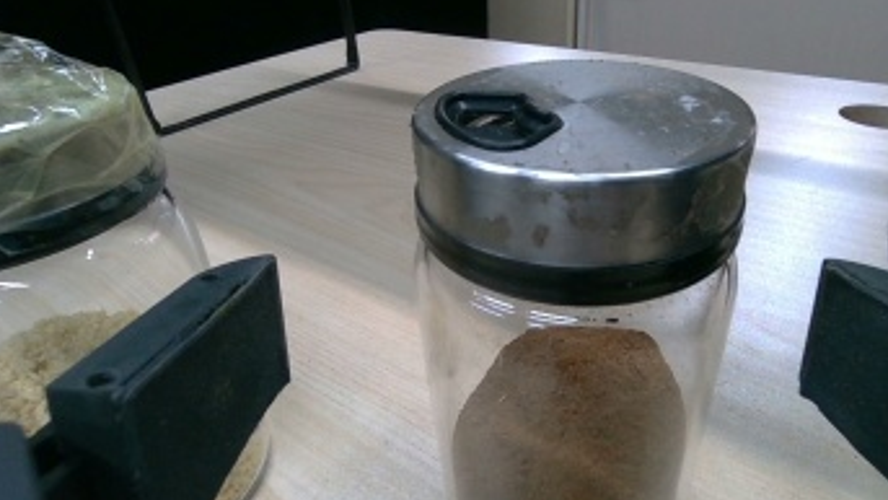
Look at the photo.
**If a robot mixed up left and right and fetched what it thought was the left one of the metal shaker lid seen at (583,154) and the jar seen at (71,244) in this image, which would it bring, the jar or the metal shaker lid?**
The metal shaker lid.

**If the arm picks up the metal shaker lid and sets it down on the jar, is its sideways motion in the image rightward?**
No.

**A graduated filter darkens the photo progressively toward its top edge. Which of the metal shaker lid or the jar gets darkened more?**
The metal shaker lid.

